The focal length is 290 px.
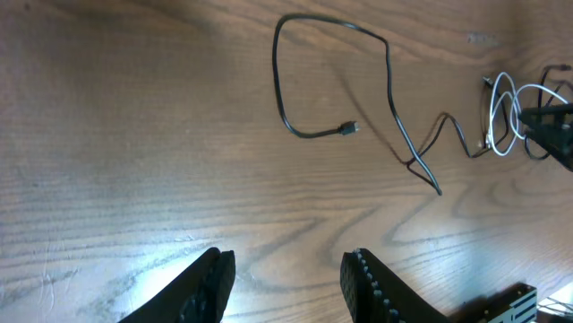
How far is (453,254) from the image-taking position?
0.43m

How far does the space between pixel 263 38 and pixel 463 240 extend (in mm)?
415

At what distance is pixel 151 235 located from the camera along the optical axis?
0.769 ft

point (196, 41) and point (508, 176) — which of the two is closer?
point (196, 41)

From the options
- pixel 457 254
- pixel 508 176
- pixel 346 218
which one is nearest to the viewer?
pixel 346 218

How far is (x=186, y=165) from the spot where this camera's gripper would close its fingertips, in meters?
0.17

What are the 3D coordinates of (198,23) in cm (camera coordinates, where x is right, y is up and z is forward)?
(-7.6, 11.6, 24.3)

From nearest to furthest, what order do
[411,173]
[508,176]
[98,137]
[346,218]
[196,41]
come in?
1. [98,137]
2. [196,41]
3. [346,218]
4. [411,173]
5. [508,176]

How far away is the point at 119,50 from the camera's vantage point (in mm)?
217

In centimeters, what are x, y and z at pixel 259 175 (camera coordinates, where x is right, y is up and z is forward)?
(-2.8, -1.3, 27.7)

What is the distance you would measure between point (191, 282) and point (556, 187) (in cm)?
77.8

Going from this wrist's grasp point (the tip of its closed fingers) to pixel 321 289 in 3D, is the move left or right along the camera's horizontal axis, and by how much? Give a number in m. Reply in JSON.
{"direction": "right", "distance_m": 0.037}

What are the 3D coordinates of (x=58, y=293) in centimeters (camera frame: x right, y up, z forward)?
(-16.5, -9.5, 20.7)

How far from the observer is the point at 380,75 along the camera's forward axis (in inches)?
13.53

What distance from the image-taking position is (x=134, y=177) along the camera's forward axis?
22.6cm

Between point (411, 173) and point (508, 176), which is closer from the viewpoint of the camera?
point (411, 173)

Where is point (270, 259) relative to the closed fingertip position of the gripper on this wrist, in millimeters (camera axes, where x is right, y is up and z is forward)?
(-17, -63, 192)

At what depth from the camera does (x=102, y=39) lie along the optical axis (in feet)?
0.69

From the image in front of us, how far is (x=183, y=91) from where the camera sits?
0.788ft

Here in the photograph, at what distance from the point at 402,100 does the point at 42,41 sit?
35.2 cm

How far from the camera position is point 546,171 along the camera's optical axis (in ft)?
1.87

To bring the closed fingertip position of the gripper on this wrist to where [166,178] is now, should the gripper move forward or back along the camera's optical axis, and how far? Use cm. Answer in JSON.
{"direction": "forward", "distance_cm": 14.2}

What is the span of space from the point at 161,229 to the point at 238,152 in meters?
0.09

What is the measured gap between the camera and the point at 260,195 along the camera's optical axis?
0.28 metres

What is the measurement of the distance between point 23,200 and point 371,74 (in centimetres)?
33.5

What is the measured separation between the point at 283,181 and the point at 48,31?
0.699 feet

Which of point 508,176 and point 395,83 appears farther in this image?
point 508,176
